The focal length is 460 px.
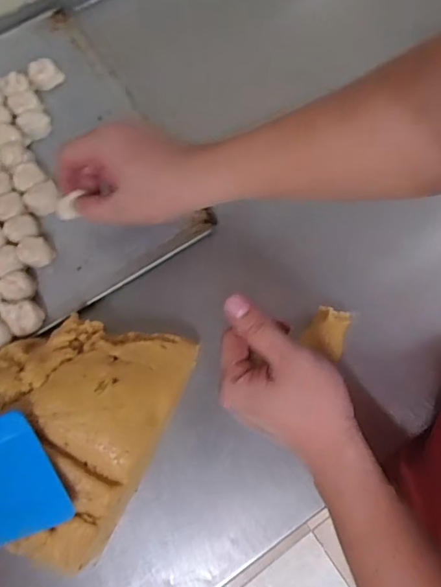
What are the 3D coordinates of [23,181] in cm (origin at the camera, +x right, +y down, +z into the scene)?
(-20.0, -11.3, 46.3)

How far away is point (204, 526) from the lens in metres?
0.406

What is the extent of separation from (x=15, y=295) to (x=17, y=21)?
33.2cm

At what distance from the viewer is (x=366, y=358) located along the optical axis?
465 millimetres

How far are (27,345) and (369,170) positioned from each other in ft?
1.038

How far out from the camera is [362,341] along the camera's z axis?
47.1 centimetres

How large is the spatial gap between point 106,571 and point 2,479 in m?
0.131

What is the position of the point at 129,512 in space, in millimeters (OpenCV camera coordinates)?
(-80, 193, 401)

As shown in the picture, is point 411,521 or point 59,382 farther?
point 59,382

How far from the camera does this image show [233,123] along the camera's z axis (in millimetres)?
538

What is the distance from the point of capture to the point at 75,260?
46.2 centimetres

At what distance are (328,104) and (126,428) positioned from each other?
0.279 m

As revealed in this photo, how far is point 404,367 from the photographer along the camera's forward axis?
460 mm

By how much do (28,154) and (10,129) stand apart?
0.033 m

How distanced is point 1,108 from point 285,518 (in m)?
0.497

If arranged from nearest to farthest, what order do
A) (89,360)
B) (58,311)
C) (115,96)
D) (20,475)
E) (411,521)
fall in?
(411,521)
(20,475)
(89,360)
(58,311)
(115,96)

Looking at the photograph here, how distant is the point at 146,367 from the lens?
386 mm

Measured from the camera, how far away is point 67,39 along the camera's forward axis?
53.0cm

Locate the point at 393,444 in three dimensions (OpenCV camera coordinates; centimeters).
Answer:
(17.0, 14.8, 44.8)

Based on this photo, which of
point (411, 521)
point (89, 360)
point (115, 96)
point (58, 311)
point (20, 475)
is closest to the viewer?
point (411, 521)

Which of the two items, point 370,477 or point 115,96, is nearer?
point 370,477

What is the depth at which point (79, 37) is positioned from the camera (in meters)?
0.532
